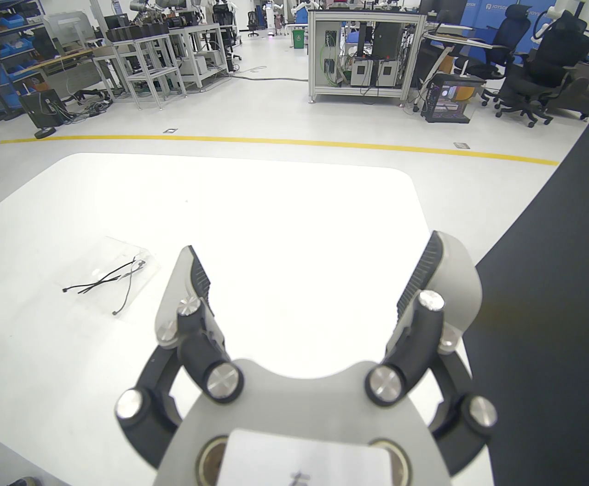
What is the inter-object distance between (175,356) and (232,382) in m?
0.04

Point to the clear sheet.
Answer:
(111, 251)

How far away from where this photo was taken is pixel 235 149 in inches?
81.41

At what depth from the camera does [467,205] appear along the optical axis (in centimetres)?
151.0

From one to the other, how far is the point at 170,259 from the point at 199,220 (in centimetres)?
9.6

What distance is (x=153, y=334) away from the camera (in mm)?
274

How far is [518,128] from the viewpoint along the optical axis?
2.46 metres

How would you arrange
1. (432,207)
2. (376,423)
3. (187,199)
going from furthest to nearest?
1. (432,207)
2. (187,199)
3. (376,423)

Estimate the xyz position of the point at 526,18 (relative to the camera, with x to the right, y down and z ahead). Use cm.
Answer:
(286.0, -277.2, 242.4)

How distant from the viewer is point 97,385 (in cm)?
23.0

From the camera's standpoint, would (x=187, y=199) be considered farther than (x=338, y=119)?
No

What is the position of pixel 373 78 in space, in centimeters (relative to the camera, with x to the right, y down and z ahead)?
(93.7, -204.2, 284.7)

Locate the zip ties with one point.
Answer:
[110, 276]

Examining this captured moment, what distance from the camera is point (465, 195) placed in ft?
5.19

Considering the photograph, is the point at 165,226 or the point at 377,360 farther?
the point at 165,226

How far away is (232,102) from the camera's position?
9.976 ft

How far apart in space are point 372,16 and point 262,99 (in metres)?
1.61

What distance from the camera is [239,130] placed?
237.0cm

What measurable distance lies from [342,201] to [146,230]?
390mm
